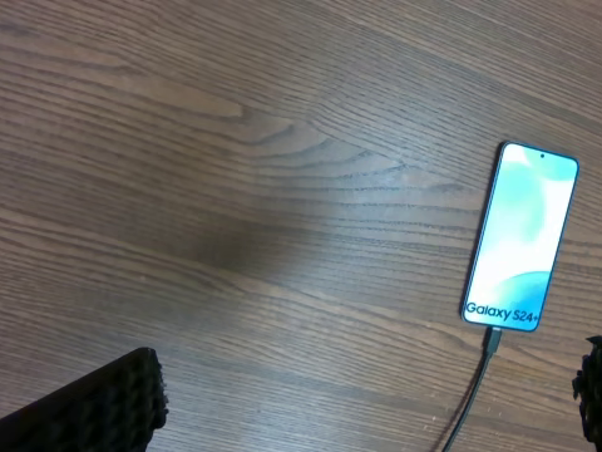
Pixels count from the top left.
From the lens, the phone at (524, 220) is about 343 millimetres away.
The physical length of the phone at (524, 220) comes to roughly 156 millimetres.
